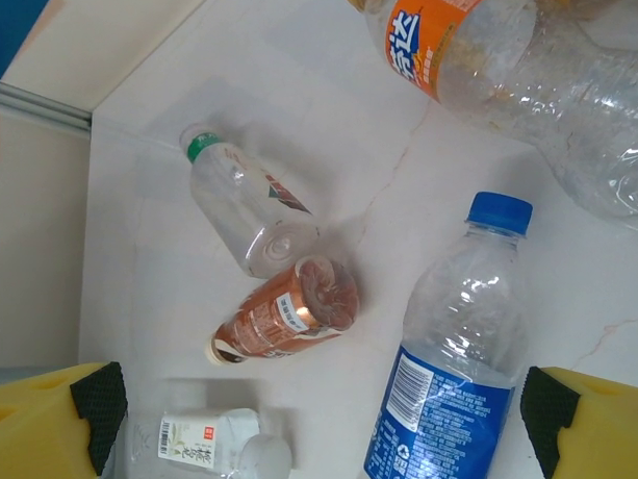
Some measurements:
How far back from the lens is point 443,383? (in cm) Round it. Return JSON.
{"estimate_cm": 20}
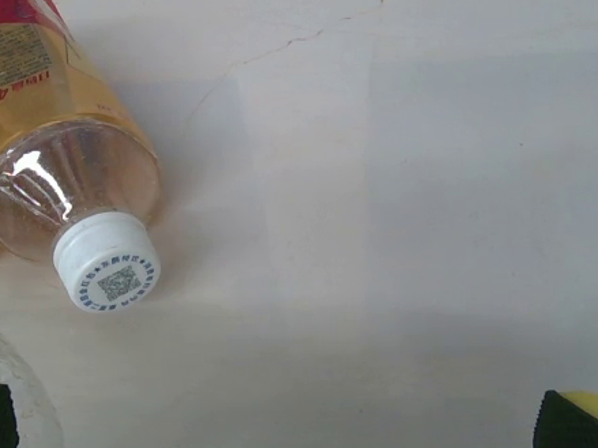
How far back from the lens is point 353,33? (in cm) Round it. Return JSON.
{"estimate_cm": 30}
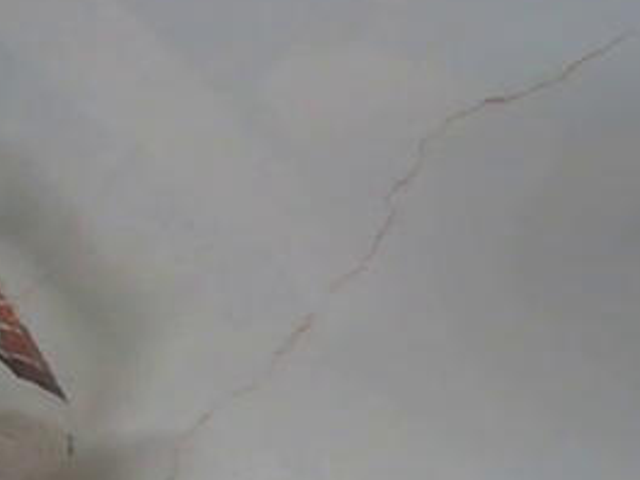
How far back from the lens is point 549,54? (in cm) Round it. Return JSON.
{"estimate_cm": 31}
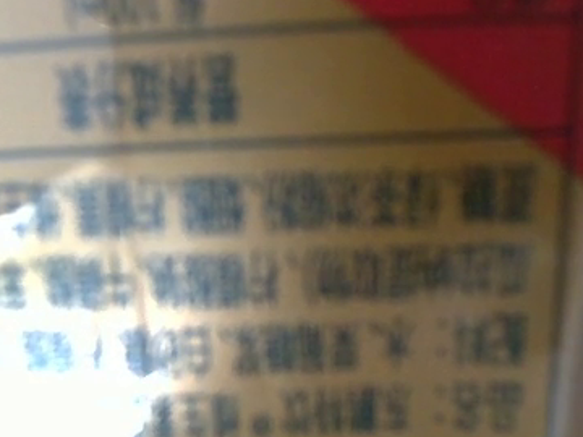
How far back from the lens is point 455,426? (in cm) Round it. Return JSON.
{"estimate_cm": 5}
